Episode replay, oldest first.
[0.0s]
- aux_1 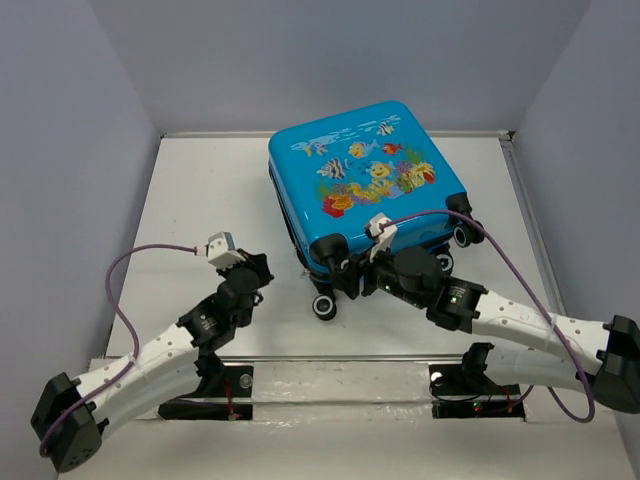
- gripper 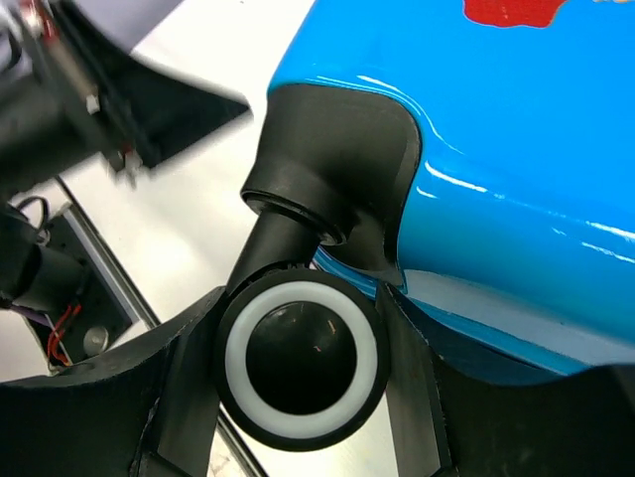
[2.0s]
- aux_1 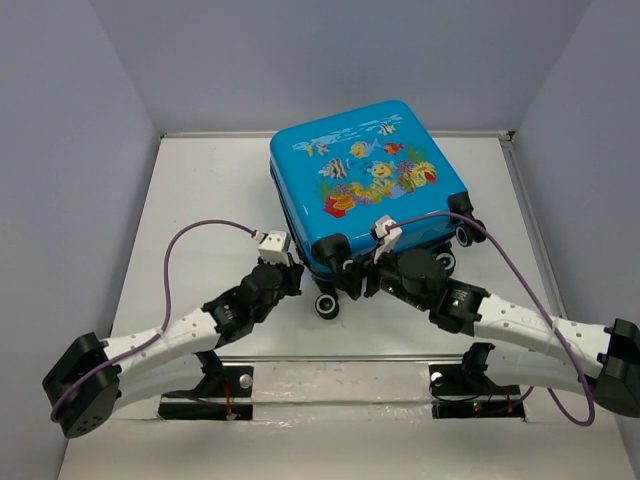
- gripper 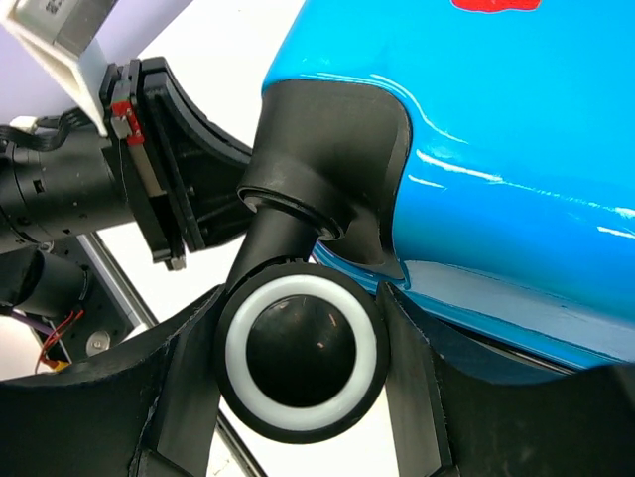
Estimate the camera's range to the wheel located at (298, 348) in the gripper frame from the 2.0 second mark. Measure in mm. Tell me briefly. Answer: I'd say 114 mm.
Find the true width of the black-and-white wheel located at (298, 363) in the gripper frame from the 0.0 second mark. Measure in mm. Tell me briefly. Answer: It measures about 51 mm.
